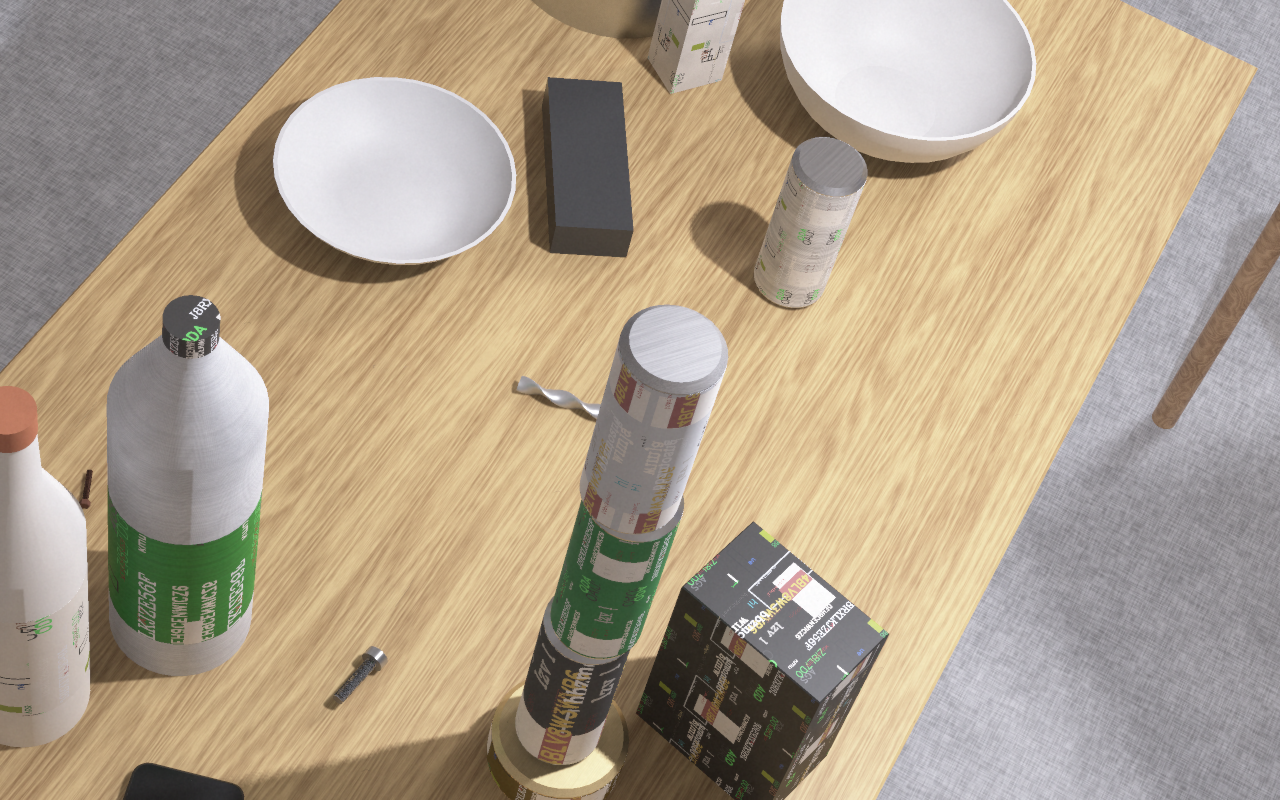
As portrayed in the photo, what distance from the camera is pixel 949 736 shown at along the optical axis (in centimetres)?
242.8

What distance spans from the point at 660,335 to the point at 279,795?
1.528 feet

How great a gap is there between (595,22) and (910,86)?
9.91 inches

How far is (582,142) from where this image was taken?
5.776ft

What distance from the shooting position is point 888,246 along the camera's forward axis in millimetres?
1795

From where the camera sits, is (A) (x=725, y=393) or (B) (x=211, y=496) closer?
(B) (x=211, y=496)

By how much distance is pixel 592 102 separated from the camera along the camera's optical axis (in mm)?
1785

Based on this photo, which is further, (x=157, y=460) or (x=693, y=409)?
(x=157, y=460)

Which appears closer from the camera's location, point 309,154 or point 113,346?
point 113,346

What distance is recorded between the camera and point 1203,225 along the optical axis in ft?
9.495

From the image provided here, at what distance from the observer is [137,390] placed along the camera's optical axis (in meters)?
1.298

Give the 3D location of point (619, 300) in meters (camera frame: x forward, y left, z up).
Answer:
(1.722, 0.015, 0.071)

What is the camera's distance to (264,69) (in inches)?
109.46

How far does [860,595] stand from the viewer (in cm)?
161.4

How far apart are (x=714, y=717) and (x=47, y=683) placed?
1.295 feet

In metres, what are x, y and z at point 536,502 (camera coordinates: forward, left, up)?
(1.612, 0.069, -0.068)

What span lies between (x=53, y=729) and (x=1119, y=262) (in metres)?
0.863
